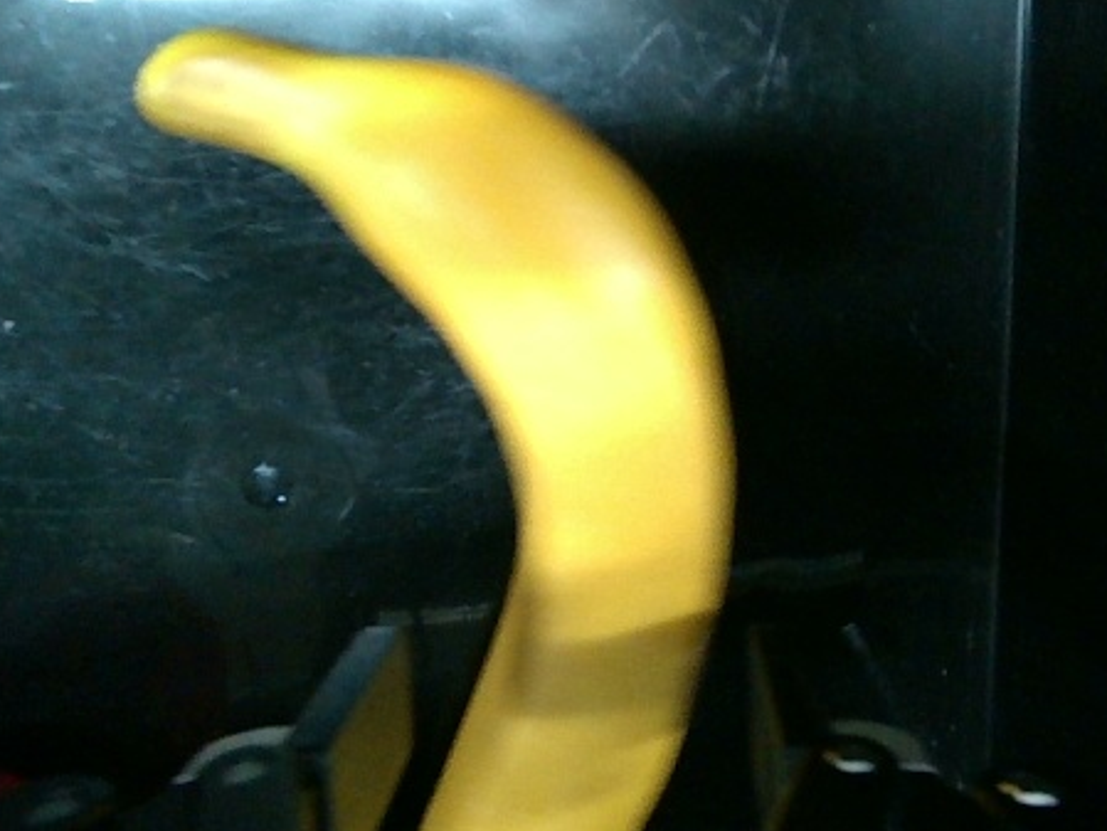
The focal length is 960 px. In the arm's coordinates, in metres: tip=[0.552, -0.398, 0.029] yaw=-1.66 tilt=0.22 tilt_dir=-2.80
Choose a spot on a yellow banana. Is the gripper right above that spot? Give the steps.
Yellow banana: at (528, 245)
Going straight down, the gripper lands at: (578, 672)
Offset right in the image ≈ -0.004 m
Offset up in the image ≈ 0.078 m
Image right, in the arm's axes = (cos(yaw), sin(yaw)) = (cos(-1.66), sin(-1.66)) = (-0.089, -0.996)
Image up, in the arm's axes = (-sin(yaw), cos(yaw)) = (0.996, -0.089)
Move = offset right × image right + offset up × image up = -0.004 × (-0.089, -0.996) + 0.078 × (0.996, -0.089) = (0.078, -0.003) m
New position = tip + move = (0.552, -0.398) + (0.078, -0.003) = (0.630, -0.401) m
Length of the move = √(0.078² + (-0.003)²) = 0.078 m
Lined up (within 0.02 m)? 0.078 ≥ 0.02, so no
